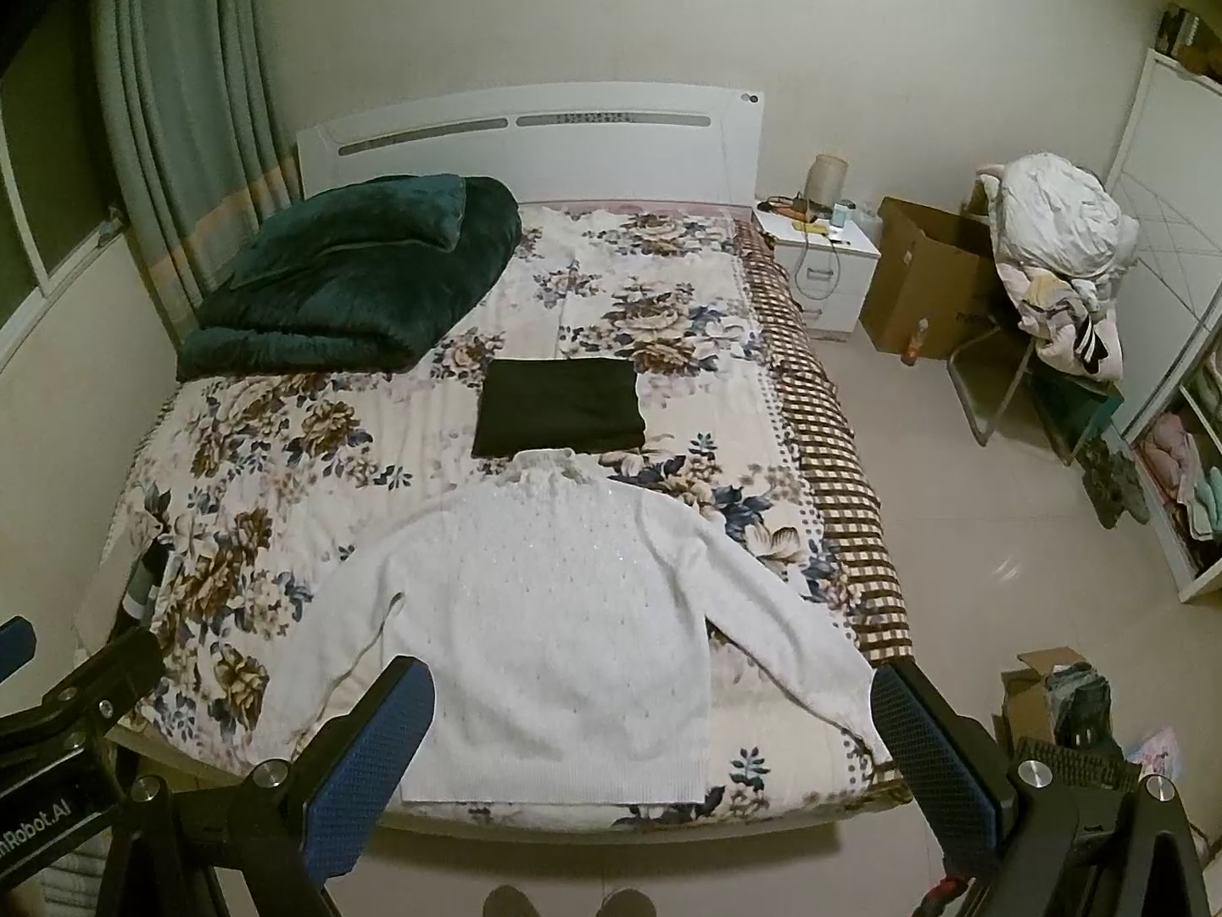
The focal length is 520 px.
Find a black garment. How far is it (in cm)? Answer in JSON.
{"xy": [536, 402], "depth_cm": 93.6}
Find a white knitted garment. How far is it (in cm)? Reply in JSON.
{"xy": [555, 598], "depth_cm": 74.6}
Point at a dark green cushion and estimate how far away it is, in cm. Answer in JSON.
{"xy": [390, 207], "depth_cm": 106.7}
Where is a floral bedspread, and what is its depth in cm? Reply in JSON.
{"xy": [263, 479], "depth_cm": 81.9}
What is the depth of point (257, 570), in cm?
71.4
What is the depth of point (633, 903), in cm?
83.0
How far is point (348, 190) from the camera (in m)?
1.08
